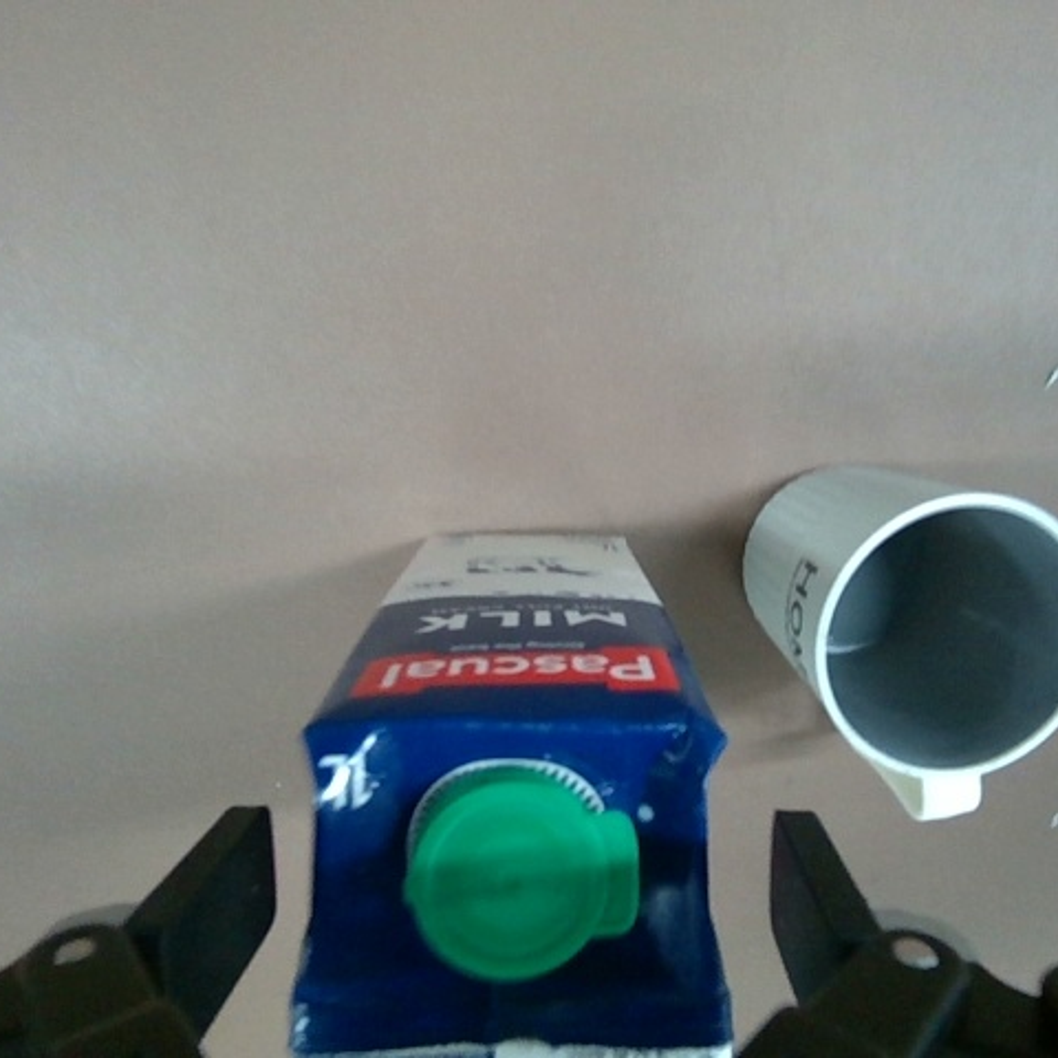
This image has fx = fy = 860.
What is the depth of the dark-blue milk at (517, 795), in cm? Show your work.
Actual size ~ 6.3 cm
Edges: (314, 795), (706, 795)
Size in pixels = 706 - 314 = 392 px
Distance = focal length * actual size / size in pixels = 860 * 6.3 / 392 = 13.8 cm
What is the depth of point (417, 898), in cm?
13.1
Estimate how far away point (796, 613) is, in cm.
25.6
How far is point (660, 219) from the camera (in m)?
0.302
